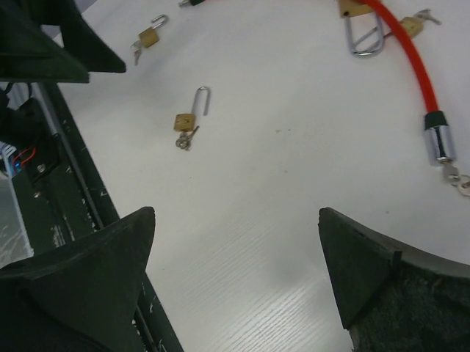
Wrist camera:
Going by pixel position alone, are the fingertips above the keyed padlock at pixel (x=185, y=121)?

No.

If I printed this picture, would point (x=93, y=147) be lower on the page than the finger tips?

No.

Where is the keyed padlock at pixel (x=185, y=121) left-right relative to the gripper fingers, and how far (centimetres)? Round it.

Roughly 8 centimetres left for the keyed padlock at pixel (x=185, y=121).

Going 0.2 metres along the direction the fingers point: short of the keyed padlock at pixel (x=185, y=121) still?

Yes.

